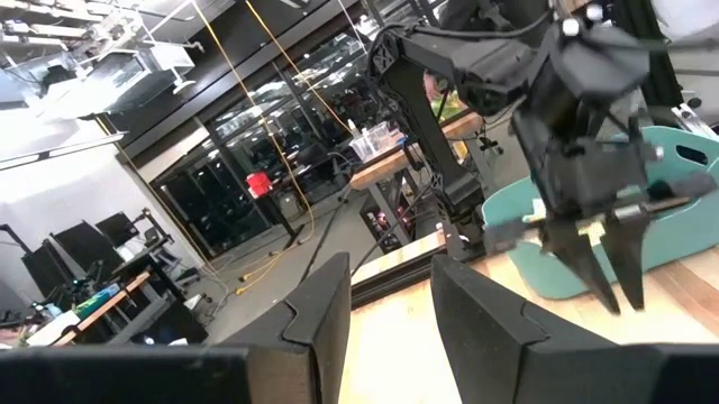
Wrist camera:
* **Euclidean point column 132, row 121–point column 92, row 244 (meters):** 1.91
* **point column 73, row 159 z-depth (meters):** 4.19
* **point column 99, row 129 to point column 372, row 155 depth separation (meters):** 2.21
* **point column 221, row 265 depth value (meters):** 5.28
